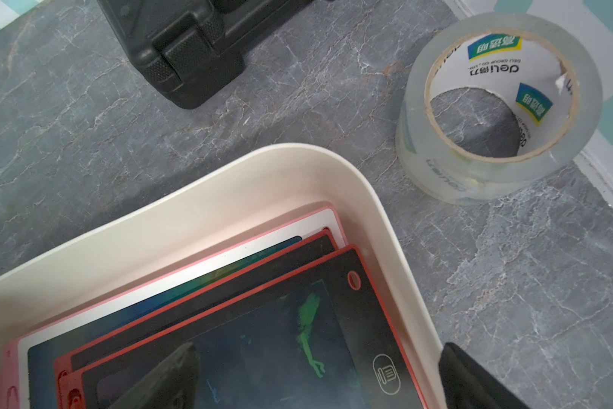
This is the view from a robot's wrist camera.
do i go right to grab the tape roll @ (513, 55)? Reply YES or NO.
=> YES
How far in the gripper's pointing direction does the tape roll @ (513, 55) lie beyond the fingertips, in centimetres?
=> The tape roll @ (513, 55): 13.0 centimetres.
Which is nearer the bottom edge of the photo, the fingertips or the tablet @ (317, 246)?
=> The fingertips are closer to the bottom edge than the tablet @ (317, 246).
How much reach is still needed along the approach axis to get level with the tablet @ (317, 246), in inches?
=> About 3.2 inches along the axis.
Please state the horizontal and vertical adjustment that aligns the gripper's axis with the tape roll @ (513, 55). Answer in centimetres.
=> The gripper should go 12.4 centimetres right and 10.4 centimetres up.
